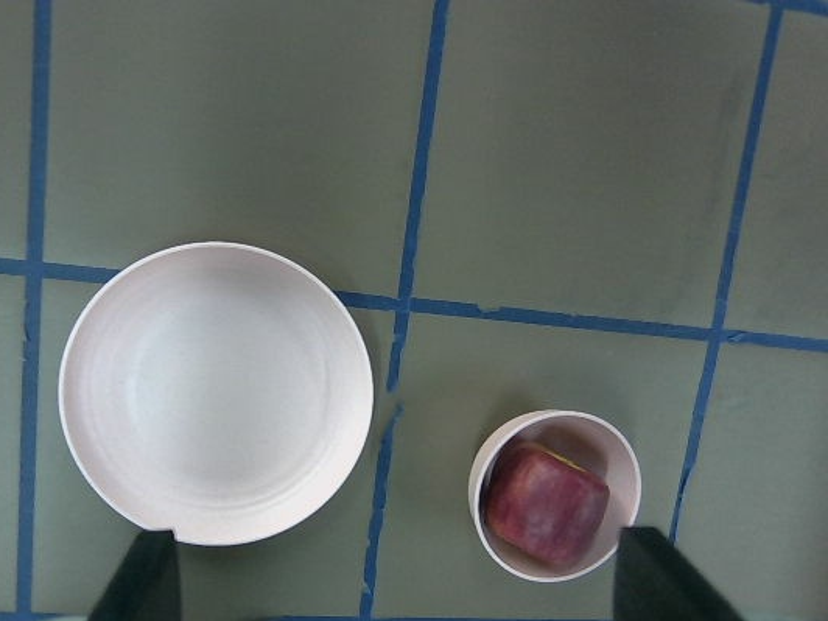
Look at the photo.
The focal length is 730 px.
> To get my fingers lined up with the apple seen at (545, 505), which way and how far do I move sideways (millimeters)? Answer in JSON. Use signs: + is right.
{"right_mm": 116}
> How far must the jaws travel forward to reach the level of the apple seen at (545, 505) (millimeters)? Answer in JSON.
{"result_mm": 310}
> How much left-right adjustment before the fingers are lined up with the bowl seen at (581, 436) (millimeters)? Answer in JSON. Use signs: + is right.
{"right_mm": 150}
